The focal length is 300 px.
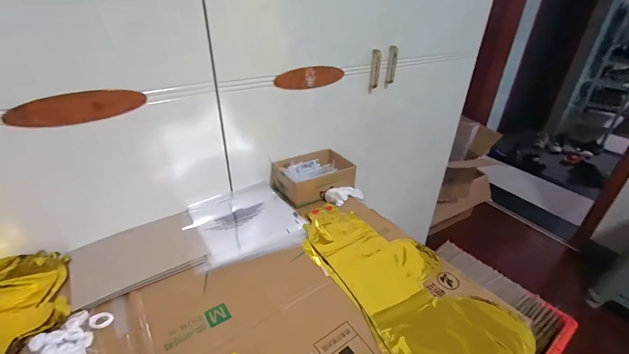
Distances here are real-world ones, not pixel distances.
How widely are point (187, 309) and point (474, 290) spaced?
49.6 centimetres

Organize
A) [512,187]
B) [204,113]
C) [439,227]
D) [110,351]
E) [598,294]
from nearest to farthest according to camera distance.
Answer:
[110,351]
[204,113]
[598,294]
[439,227]
[512,187]

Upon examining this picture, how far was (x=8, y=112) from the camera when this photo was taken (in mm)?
460

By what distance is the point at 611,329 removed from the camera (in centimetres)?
145.2

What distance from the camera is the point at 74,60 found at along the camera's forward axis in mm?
599

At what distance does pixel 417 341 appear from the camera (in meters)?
0.451

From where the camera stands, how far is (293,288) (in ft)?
1.732

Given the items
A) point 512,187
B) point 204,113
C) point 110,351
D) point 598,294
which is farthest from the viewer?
point 512,187

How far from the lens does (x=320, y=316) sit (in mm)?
481

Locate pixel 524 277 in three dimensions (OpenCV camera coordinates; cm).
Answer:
(117.3, 56.0, 167.6)

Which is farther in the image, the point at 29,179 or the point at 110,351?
the point at 29,179

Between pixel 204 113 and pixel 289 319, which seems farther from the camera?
pixel 204 113

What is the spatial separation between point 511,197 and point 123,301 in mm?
2771

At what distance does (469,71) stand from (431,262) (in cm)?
80.3

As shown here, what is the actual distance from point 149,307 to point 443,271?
516mm

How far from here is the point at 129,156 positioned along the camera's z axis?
59.0 centimetres

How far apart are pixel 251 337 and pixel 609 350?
6.308ft

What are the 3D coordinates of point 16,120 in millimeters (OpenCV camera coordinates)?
(-465, -89, 469)

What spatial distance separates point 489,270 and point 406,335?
2.001 ft

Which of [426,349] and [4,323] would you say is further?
[4,323]

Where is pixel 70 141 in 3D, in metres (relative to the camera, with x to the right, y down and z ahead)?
(-0.427, -0.061, 0.525)

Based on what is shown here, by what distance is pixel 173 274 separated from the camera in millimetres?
531

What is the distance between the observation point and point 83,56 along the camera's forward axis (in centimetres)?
60.9
